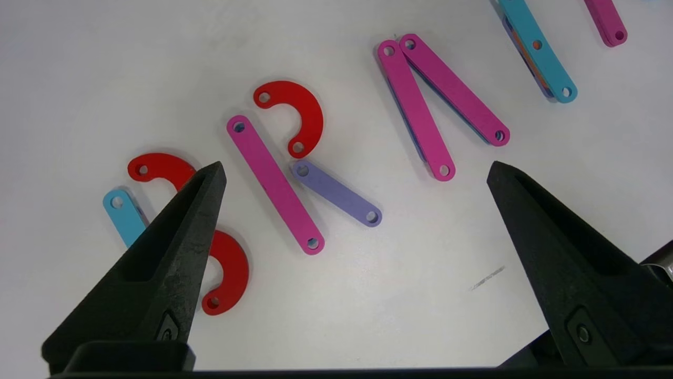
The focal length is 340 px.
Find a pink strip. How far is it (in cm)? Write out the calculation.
Location: (242, 130)
Edge pixels: (232, 117), (318, 253)
Size in the image = sqrt((318 - 232)^2 + (253 - 117)^2) = 161 px
Actual size: about 13.1 cm
Distance from the camera = focal length * actual size / size in the image = 340 * 13.1 / 161 = 27.7 cm
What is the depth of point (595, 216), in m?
0.316
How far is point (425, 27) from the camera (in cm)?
30.3
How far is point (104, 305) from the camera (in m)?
0.069
